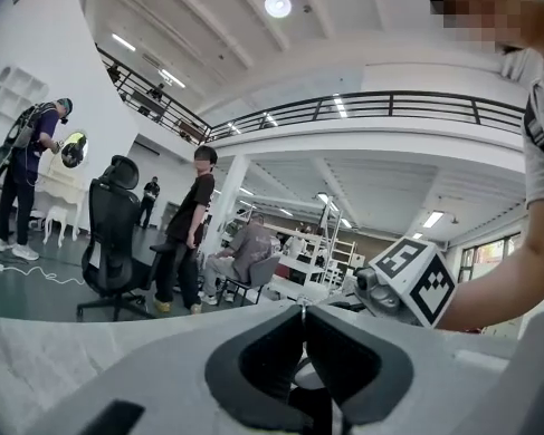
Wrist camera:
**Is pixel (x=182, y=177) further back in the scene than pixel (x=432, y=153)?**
yes

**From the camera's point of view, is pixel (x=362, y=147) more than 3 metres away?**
no

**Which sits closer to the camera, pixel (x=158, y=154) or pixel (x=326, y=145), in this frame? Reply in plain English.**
Of pixel (x=158, y=154) and pixel (x=326, y=145), the shallower in depth is pixel (x=326, y=145).

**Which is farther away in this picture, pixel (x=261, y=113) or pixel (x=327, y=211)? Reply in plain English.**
Checking pixel (x=261, y=113) against pixel (x=327, y=211), the farther from the camera turns out to be pixel (x=261, y=113).

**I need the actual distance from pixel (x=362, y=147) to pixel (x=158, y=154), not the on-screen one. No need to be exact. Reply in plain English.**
The estimated distance from pixel (x=158, y=154) to pixel (x=362, y=147) is 5.8 metres.

